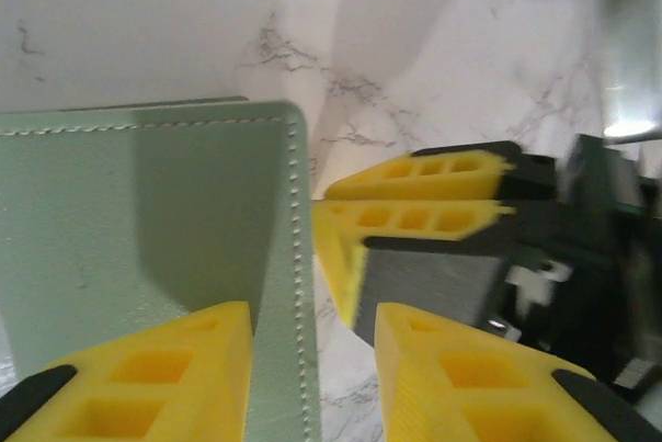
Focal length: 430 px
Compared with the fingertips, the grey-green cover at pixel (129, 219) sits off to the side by 3.8 centimetres left.
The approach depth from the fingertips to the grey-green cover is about 0.5 centimetres.
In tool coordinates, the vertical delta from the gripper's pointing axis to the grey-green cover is 2.4 centimetres up.
